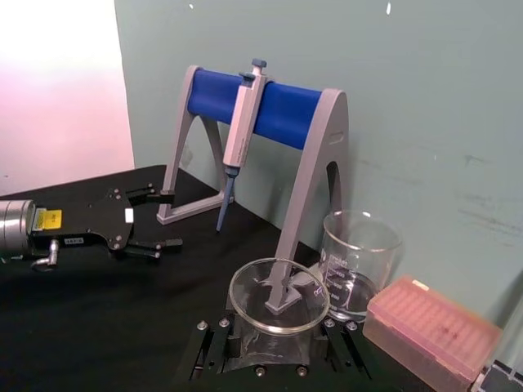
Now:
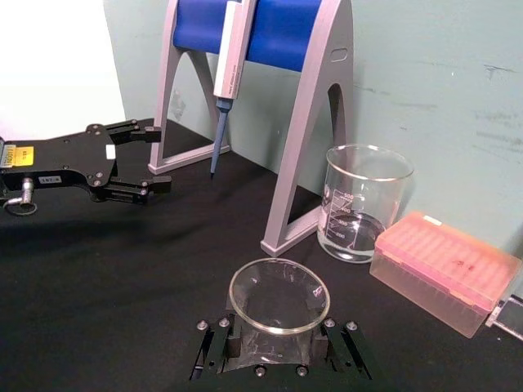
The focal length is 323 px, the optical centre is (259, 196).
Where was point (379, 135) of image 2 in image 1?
[372, 202]
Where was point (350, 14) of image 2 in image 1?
[345, 106]
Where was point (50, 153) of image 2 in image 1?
[75, 217]
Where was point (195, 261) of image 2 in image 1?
[199, 317]
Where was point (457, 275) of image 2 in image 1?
[442, 343]
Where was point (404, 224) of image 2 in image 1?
[395, 288]
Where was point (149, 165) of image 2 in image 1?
[158, 215]
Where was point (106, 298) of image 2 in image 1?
[115, 352]
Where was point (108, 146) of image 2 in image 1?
[127, 210]
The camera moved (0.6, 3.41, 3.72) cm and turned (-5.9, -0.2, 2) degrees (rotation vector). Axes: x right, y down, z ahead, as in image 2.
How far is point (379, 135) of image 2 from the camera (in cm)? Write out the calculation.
Same point in image 1: (372, 202)
Lens distortion: small
With the camera's turn undone = (372, 202) rotated by (5.9, 0.2, -2) degrees = (373, 165)
Parallax in y = 165 - 135 = 30 px
Pixels from centre = 165 - 196 = -31 px
Depth = (focal length * move down - pixels from centre * move ahead) / parallax = (323 * 3.41 - (-31) * 3.72) / 30 = (1101.43 - (-115.32)) / 30 = 1216.75 / 30 = 40.6 cm
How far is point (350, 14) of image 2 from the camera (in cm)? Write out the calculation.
Same point in image 1: (345, 106)
Lens distortion: small
With the camera's turn undone = (345, 106) rotated by (5.9, 0.2, -2) degrees = (345, 66)
Parallax in y = 66 - 14 = 52 px
Pixels from centre = 66 - 196 = -130 px
Depth = (focal length * move down - pixels from centre * move ahead) / parallax = (323 * 3.41 - (-130) * 3.72) / 52 = (1101.43 - (-483.6)) / 52 = 1585.03 / 52 = 30.5 cm
